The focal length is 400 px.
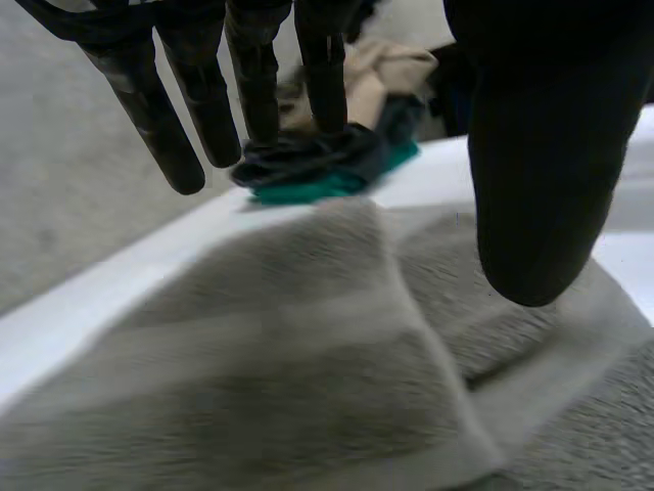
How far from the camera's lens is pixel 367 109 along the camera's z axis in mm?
468

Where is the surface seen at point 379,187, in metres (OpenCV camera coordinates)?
(0.067, -0.080, 0.522)

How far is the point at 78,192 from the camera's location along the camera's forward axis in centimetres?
64.0

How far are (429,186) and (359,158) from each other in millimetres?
91

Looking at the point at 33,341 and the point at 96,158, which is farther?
the point at 96,158

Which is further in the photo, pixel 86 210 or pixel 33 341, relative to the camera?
pixel 86 210

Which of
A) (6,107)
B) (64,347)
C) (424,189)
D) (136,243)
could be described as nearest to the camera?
(64,347)

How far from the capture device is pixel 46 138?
60.6 cm

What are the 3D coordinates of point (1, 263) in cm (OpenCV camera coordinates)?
(-46.2, 2.0, 56.2)

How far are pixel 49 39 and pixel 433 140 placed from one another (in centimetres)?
141.4

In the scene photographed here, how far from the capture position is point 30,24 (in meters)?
0.591

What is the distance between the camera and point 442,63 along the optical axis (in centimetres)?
165.0

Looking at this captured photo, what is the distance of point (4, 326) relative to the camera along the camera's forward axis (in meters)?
0.513

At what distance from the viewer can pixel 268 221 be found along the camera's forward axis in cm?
54.4

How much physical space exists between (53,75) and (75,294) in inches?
13.66

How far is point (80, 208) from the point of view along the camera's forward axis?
64.3 cm

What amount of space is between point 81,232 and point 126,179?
120mm

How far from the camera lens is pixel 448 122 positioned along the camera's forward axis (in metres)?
1.736

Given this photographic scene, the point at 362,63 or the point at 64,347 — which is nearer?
the point at 64,347

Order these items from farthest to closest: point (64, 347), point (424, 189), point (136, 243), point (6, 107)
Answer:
point (136, 243)
point (6, 107)
point (424, 189)
point (64, 347)

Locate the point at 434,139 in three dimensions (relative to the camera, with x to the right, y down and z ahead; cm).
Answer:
(45.8, -46.9, 171.9)

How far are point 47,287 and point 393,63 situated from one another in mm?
601

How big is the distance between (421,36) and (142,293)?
1601 millimetres
